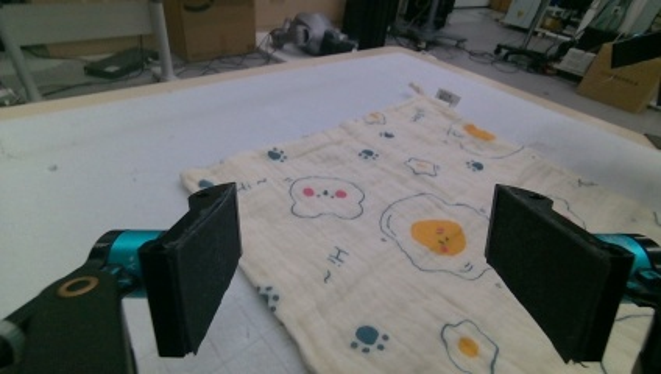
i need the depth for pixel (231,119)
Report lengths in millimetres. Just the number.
329
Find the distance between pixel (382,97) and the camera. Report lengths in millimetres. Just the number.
416
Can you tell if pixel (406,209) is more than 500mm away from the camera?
no
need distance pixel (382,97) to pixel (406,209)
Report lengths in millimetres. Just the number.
209
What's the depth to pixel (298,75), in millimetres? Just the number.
442
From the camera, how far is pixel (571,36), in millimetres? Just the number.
3267
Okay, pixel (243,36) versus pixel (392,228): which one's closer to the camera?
pixel (392,228)
